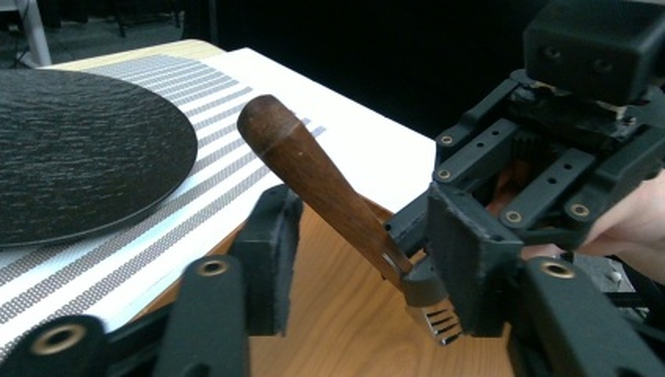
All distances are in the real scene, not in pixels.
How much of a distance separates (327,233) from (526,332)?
0.737 ft

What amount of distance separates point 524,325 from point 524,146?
0.378 ft

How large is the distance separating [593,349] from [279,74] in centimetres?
49.8

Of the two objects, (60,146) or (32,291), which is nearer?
(32,291)

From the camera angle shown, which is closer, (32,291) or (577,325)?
(577,325)

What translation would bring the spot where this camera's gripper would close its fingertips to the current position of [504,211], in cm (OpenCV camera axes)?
(5.6, 0.1, 1.5)

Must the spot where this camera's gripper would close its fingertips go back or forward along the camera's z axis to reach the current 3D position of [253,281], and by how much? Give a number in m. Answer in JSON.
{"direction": "back", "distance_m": 0.042}

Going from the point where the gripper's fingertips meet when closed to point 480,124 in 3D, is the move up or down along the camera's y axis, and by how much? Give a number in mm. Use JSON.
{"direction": "up", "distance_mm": 39}

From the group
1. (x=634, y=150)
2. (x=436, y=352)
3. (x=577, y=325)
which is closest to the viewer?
(x=577, y=325)

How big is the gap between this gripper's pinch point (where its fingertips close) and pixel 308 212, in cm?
18.7

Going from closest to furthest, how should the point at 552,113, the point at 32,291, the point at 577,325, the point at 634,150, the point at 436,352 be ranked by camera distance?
the point at 577,325, the point at 634,150, the point at 552,113, the point at 32,291, the point at 436,352

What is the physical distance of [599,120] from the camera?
0.460 feet

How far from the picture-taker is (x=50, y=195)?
234 mm

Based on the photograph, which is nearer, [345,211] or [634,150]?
[345,211]

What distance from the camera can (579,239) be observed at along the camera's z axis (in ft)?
0.401

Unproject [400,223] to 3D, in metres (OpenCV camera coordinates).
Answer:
(0.028, 0.015, 0.142)

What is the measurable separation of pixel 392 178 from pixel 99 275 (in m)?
0.280

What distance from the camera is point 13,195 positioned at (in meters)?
0.226

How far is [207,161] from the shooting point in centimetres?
32.0

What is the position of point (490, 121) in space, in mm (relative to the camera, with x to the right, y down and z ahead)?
(79, -34, 170)

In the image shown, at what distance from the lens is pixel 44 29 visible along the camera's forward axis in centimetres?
181.8

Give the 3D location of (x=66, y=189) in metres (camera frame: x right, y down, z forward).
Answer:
(-0.191, 0.000, 0.242)

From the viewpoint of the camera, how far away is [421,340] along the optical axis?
237 mm

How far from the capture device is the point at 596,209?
0.120 metres

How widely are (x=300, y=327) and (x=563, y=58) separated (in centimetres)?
20.2

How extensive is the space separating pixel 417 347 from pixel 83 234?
227 mm

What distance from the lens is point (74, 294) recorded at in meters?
0.199
